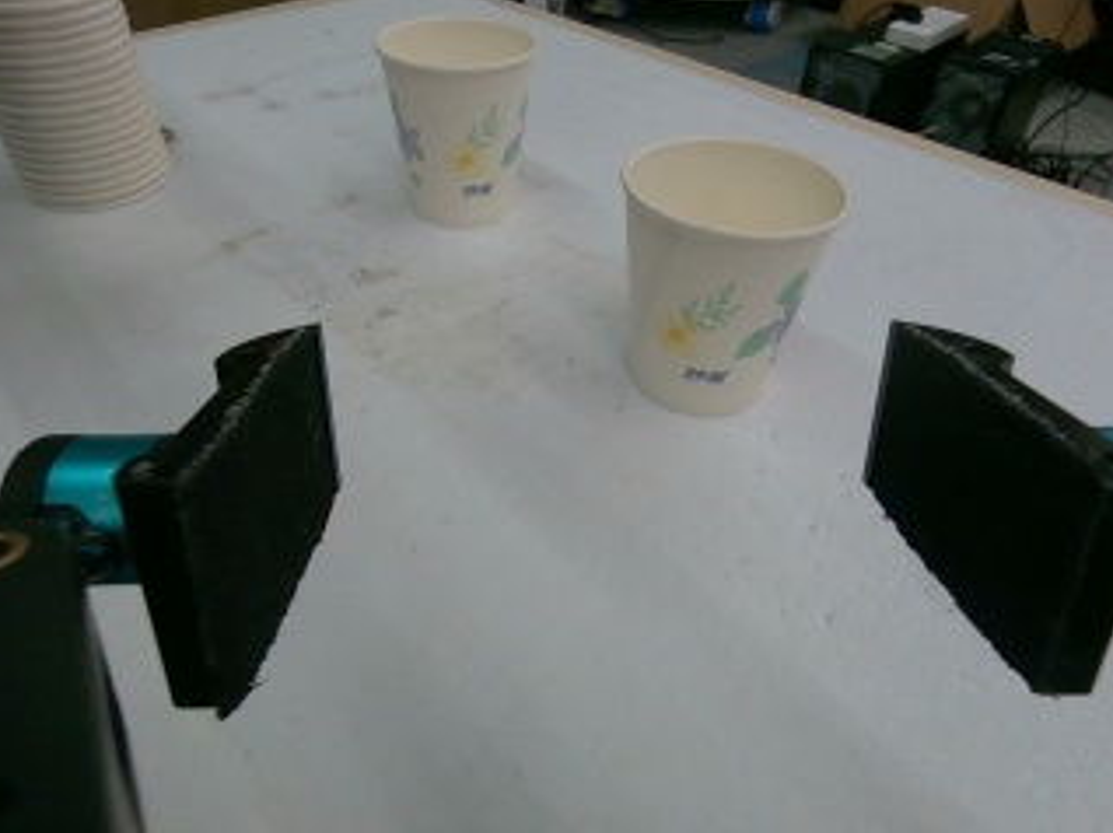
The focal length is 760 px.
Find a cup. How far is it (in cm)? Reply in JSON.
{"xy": [736, 204], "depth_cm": 27.5}
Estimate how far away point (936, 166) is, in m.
0.444
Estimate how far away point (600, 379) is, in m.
0.295
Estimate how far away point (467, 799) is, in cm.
18.1
